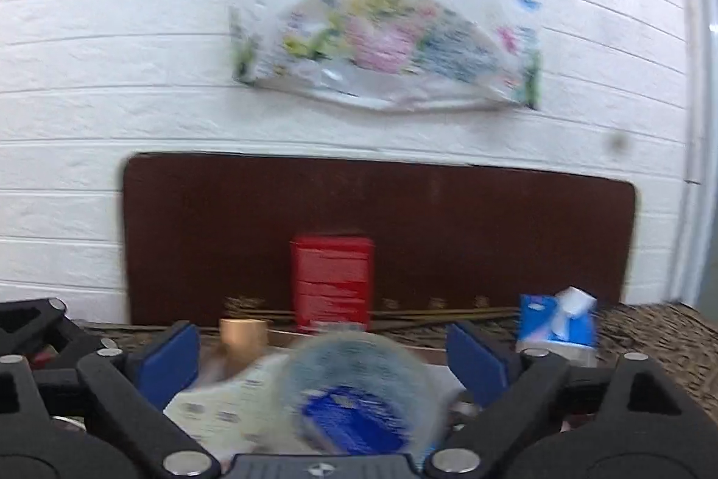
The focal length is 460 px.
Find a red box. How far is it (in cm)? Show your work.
Position in the image: (332, 282)
Endpoints: (292, 282), (373, 282)
Size in the image = 373 - 292 = 81 px
Real size ≈ 9.6 cm
Depth = focal length * real size / size in the image = 460 * 9.6 / 81 = 54.5 cm
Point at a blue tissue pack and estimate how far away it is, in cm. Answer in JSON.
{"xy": [555, 325], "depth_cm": 43.3}
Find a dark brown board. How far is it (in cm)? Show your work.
Position in the image: (439, 221)
Endpoints: (378, 161), (378, 311)
Size in the image = 311 - 161 = 150 px
Real size ≈ 19.4 cm
Depth = focal length * real size / size in the image = 460 * 19.4 / 150 = 59.5 cm
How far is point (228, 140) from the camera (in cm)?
54.4
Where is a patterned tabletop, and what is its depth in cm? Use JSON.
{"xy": [695, 343], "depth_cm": 45.6}
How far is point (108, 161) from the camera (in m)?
0.532
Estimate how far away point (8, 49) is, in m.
0.481
